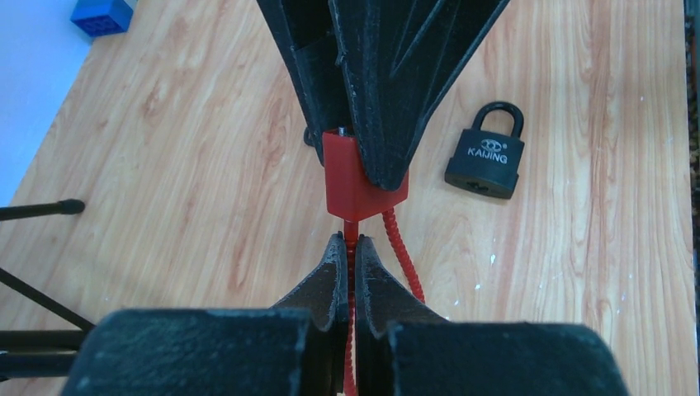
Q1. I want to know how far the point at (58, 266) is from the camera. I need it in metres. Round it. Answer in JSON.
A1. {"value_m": 0.39}

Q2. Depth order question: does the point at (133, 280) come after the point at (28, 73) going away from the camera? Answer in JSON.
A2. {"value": false}

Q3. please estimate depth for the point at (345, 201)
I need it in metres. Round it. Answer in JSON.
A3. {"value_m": 0.12}

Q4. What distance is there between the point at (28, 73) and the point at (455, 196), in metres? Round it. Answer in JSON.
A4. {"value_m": 0.55}

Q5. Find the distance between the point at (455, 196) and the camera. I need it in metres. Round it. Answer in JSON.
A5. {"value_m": 0.32}

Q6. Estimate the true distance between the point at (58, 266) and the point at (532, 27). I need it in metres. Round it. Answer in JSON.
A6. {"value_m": 0.56}

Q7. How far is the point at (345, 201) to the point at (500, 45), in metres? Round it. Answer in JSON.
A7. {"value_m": 0.32}

